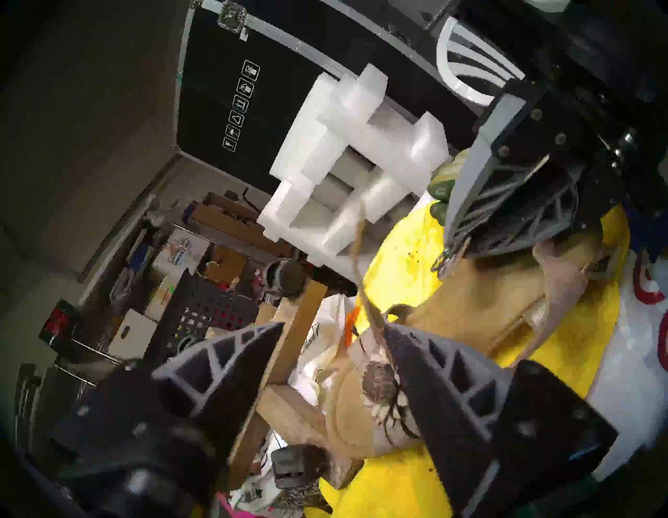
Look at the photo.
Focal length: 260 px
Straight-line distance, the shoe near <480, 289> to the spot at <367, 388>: 99 millimeters.
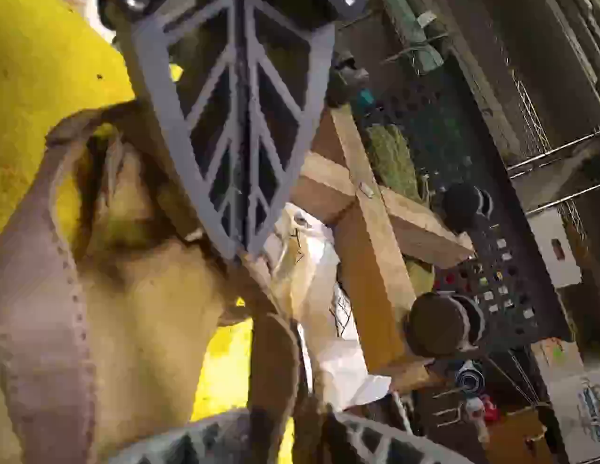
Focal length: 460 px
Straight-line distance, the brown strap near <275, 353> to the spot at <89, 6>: 305 millimeters.
